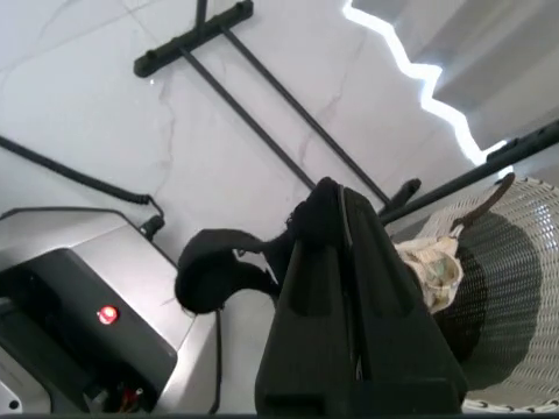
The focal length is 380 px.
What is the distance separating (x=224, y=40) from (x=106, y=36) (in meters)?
0.31

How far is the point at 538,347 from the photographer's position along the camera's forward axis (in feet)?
2.27

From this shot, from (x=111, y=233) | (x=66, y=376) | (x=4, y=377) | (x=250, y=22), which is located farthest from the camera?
(x=250, y=22)

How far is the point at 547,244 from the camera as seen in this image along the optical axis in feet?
2.62

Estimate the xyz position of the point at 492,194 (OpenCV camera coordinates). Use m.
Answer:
(0.335, -0.023, 0.572)

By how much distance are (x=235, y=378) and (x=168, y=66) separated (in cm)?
81.7

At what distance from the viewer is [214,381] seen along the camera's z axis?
64.6 cm

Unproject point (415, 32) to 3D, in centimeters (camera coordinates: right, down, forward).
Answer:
(43.0, -56.3, 116.5)

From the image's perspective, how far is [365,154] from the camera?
3.719 feet

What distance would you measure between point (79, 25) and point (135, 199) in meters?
0.50

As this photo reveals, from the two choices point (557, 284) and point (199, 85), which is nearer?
point (557, 284)

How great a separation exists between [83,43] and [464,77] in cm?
107.6

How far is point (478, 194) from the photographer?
2.133ft

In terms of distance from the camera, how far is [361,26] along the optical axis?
1236 mm

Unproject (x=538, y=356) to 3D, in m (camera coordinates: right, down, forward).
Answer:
(0.486, 0.277, 0.671)

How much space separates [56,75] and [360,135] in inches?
32.26

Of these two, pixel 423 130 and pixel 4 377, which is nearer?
pixel 4 377

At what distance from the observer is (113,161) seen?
3.044ft

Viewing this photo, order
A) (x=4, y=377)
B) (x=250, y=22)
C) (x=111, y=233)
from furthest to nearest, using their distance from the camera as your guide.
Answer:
(x=250, y=22), (x=111, y=233), (x=4, y=377)

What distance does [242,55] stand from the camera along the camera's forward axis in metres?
1.10

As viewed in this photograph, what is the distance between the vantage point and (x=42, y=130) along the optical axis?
0.89 m

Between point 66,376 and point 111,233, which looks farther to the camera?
point 111,233

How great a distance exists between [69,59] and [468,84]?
112.0cm
